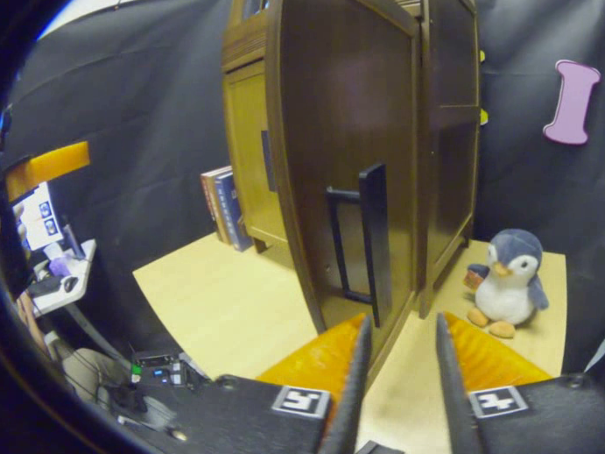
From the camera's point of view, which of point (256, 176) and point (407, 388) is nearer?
point (407, 388)

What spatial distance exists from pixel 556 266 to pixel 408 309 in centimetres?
48.1

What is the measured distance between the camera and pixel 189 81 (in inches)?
46.93

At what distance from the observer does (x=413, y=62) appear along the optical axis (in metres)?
0.28

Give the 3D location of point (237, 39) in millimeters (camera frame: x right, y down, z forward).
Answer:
(-218, -502, 542)

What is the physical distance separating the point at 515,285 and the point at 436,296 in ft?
0.69

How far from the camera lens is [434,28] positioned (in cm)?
27.0

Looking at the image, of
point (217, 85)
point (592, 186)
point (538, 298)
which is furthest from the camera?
point (217, 85)

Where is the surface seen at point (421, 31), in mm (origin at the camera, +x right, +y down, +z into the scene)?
(133, -304, 268)

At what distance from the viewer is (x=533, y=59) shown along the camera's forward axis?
17.49 inches

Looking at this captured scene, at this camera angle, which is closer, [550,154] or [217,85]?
[550,154]

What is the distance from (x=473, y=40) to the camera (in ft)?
1.34

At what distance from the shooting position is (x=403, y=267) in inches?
15.18

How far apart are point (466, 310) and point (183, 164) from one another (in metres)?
1.44

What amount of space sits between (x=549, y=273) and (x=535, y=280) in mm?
249

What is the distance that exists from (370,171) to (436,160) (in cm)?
27.7

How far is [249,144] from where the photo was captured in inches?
26.21

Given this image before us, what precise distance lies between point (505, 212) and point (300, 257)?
0.85 metres

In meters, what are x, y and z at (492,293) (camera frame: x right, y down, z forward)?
(0.335, 0.149, 0.411)

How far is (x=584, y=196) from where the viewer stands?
0.51m

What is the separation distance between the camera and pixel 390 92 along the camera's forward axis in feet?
0.81

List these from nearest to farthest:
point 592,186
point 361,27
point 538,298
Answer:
point 361,27 < point 538,298 < point 592,186
